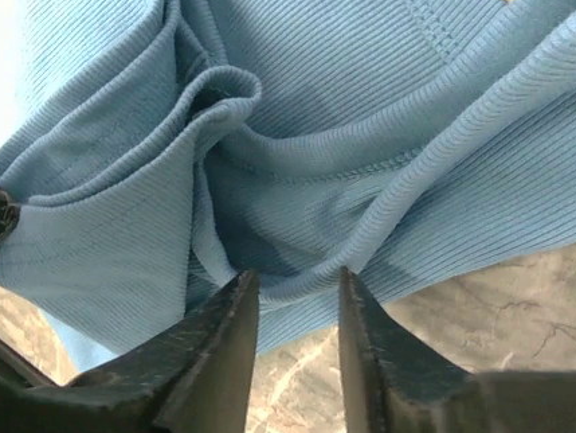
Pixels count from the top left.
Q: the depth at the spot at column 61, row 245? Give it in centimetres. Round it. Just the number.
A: 16
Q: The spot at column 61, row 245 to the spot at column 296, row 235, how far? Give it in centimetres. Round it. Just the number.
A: 7
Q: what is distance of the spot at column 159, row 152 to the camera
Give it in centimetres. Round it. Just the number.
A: 15
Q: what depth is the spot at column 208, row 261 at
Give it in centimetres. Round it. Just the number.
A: 18
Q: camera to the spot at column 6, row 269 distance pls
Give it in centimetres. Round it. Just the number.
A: 16
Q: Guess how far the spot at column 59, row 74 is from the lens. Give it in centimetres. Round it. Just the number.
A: 18
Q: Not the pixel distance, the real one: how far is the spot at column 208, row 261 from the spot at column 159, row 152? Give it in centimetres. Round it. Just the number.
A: 5
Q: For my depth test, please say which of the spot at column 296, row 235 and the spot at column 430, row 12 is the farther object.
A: spot at column 296, row 235
